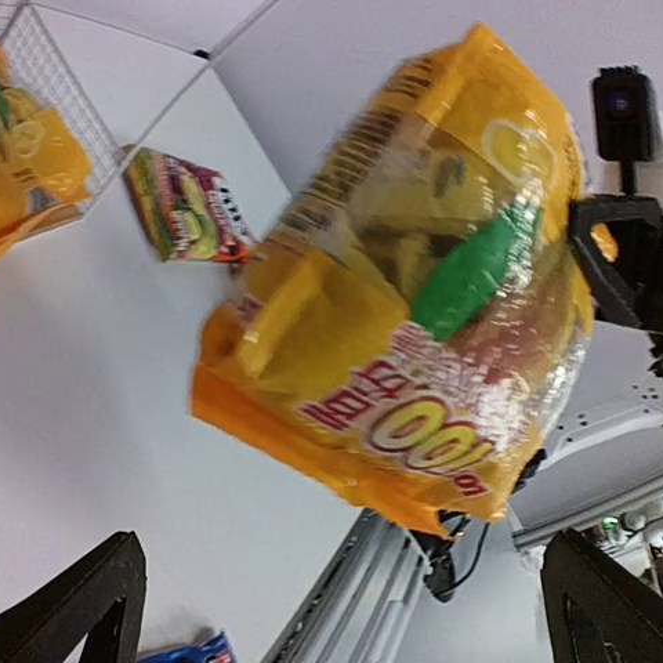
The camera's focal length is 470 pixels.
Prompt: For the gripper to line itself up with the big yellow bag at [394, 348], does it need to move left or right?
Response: right

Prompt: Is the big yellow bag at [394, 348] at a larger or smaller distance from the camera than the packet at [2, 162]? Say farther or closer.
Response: closer

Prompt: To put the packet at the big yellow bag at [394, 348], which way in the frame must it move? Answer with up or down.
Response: down

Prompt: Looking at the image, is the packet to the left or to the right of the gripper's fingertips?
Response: left

